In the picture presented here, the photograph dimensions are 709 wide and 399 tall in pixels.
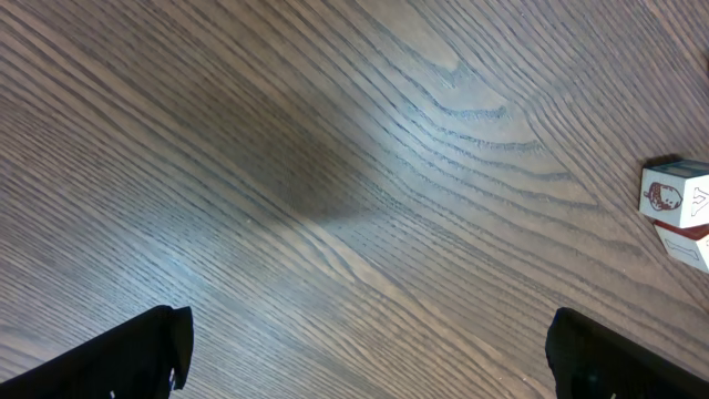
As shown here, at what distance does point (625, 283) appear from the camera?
257 millimetres

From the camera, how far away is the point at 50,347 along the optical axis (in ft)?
0.724

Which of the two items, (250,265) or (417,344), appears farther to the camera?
(417,344)

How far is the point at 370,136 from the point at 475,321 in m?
0.150

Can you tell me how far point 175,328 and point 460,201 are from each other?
17.4 cm

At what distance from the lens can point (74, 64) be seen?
0.178 m

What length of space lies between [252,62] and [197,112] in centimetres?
3.9

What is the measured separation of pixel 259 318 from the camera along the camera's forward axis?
231 millimetres

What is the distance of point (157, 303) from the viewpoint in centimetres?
22.0

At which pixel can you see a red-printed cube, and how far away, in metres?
(674, 194), 0.209 metres

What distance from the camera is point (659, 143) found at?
8.94 inches

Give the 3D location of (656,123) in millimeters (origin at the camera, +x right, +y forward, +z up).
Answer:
(188, 223, 48)

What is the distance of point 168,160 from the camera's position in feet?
0.645

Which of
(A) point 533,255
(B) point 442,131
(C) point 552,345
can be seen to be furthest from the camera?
(A) point 533,255

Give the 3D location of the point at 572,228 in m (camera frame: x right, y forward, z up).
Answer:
(0.144, 0.239, -0.019)

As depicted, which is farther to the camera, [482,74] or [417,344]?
[417,344]

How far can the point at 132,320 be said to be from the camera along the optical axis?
3.31 inches

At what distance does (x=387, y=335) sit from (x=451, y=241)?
0.259 feet
